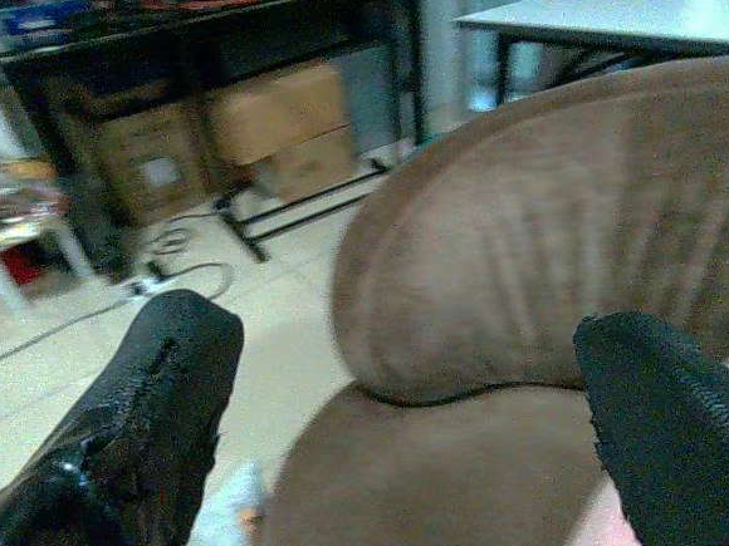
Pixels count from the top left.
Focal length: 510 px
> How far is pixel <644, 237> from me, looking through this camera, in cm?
53.8
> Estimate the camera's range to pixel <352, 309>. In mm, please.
587
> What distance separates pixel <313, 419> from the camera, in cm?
65.8
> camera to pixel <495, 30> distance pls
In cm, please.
89.6
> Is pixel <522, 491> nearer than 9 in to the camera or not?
Nope.
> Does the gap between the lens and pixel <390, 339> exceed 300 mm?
Yep.
